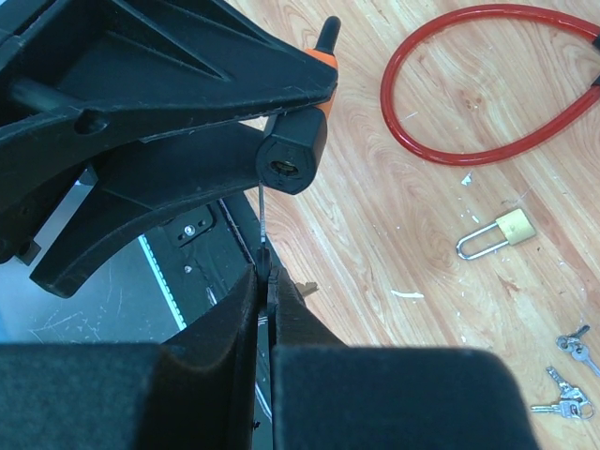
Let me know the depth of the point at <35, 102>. 0.102m
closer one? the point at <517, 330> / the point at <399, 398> The point at <399, 398>
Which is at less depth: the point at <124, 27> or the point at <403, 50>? The point at <124, 27>
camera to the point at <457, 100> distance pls 0.436m
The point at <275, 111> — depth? 0.133m
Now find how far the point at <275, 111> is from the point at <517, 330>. 0.387m
